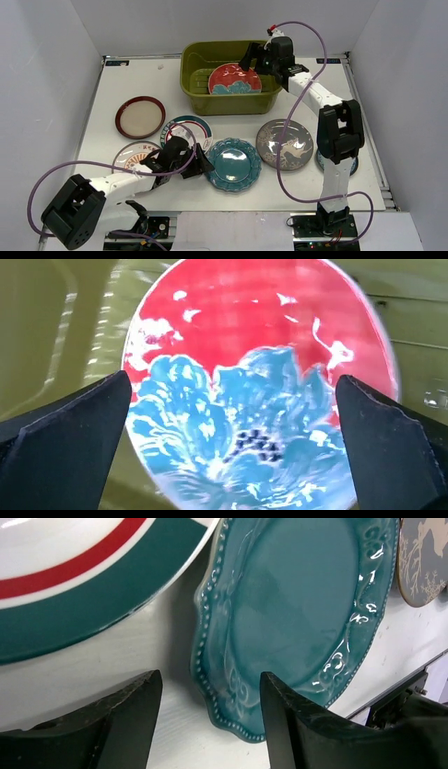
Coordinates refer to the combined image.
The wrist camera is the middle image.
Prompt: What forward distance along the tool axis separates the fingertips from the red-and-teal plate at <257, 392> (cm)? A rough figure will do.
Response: 3 centimeters

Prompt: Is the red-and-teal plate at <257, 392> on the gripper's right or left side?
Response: right

